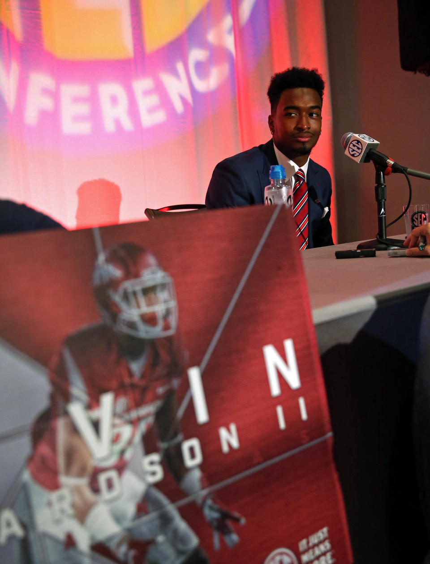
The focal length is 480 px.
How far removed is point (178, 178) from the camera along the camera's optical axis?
2.58 meters

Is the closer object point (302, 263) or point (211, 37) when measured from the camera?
point (302, 263)

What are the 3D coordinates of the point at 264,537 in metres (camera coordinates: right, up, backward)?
(0.05, -0.24, -0.44)

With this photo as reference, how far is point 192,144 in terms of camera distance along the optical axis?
8.47 feet

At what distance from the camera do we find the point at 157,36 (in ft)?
7.91

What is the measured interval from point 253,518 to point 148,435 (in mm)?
136

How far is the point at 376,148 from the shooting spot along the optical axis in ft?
4.12

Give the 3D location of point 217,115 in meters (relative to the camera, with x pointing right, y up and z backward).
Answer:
(0.01, 0.93, -2.65)

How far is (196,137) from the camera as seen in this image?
2611mm

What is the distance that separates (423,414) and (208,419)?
35 cm

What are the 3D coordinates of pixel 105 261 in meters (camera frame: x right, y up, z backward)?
(-0.09, 0.02, -0.39)

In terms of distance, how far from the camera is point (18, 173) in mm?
2182

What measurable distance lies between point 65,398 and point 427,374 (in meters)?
0.48

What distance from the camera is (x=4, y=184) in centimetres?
217

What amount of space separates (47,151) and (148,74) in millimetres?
644

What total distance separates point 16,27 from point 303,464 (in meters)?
2.29

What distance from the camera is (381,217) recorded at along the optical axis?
1.34 metres

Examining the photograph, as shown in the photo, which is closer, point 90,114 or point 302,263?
point 302,263

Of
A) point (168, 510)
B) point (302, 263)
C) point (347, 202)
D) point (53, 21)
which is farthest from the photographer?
point (347, 202)

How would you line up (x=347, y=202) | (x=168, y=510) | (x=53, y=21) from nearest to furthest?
(x=168, y=510) → (x=53, y=21) → (x=347, y=202)

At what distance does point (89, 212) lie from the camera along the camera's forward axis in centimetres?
238

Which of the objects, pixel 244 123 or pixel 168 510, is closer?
pixel 168 510

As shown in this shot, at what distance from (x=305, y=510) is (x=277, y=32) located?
2873 millimetres
